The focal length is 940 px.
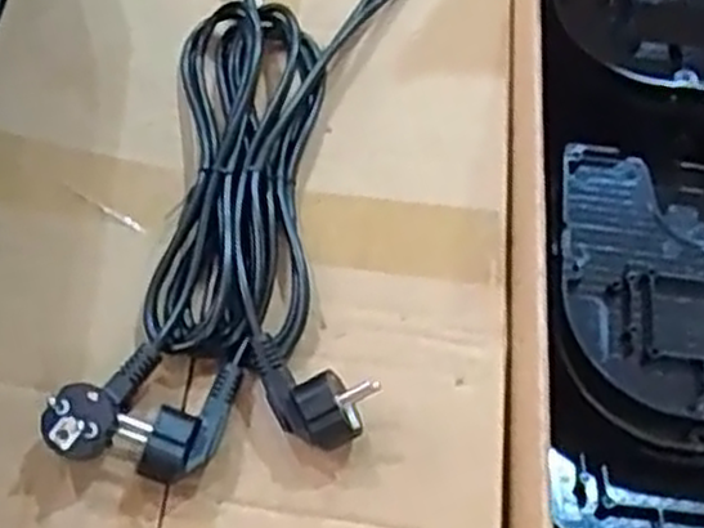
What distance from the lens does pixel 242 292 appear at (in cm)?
53.4

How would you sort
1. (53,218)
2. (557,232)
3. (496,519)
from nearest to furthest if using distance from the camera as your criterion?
(496,519) → (53,218) → (557,232)

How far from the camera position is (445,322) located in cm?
54.4

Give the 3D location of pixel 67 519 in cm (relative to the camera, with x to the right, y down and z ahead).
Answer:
(-14.5, 12.8, 47.9)

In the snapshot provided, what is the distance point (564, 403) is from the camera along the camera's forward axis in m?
0.619

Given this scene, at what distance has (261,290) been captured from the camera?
1.766 feet

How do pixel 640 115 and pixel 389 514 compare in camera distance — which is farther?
pixel 640 115

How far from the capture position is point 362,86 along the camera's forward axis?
23.64 inches

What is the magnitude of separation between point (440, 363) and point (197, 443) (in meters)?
0.142

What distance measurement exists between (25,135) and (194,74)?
0.116 metres

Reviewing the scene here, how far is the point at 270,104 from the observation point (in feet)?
1.875

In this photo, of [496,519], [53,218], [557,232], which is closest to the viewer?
[496,519]

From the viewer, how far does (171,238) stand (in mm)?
544

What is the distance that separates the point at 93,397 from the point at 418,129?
0.853 feet

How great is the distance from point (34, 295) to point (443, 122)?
0.891ft

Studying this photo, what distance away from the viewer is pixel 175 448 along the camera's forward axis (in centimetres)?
47.6

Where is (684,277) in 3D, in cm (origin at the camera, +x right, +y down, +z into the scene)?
(20.5, 0.6, 61.4)

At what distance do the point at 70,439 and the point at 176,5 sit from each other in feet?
0.978

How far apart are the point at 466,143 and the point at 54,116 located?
0.262m

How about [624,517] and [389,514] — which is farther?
[624,517]

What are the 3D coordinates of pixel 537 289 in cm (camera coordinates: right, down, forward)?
(9.9, 1.2, 52.8)

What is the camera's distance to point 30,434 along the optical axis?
49.2 centimetres

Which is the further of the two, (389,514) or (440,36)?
(440,36)
